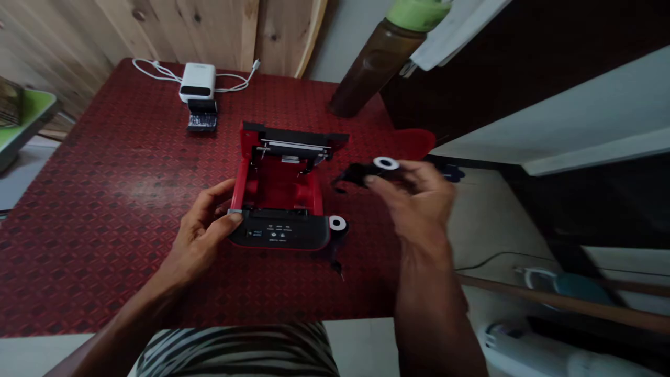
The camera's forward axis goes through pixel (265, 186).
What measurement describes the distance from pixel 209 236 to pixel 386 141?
1.650ft

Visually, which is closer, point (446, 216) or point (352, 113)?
point (446, 216)

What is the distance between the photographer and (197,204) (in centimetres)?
20.5

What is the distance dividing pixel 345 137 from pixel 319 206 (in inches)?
4.56

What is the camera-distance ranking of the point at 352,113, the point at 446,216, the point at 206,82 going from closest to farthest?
the point at 446,216 → the point at 206,82 → the point at 352,113

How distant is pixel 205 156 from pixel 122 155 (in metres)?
0.149

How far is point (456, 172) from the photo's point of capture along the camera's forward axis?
1.464m

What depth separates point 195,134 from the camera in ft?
1.171

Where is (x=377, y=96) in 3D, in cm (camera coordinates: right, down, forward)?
(34.0, -36.6, 51.2)

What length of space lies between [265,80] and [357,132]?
31.1cm

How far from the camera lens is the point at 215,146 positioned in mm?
349

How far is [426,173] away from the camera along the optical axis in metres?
0.213

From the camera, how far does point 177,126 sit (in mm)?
359

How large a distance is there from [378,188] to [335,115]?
0.330m

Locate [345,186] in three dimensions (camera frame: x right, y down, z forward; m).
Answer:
(0.165, 0.000, 0.352)

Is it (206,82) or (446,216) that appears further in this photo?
(206,82)

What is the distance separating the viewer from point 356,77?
13.63 inches

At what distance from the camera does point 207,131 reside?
0.362 metres

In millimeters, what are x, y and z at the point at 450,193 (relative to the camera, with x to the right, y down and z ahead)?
(215, 10, 197)

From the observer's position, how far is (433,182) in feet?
0.677

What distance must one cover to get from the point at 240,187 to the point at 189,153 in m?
0.188

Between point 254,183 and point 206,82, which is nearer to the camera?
point 254,183

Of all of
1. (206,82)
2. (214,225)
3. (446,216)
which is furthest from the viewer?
(206,82)
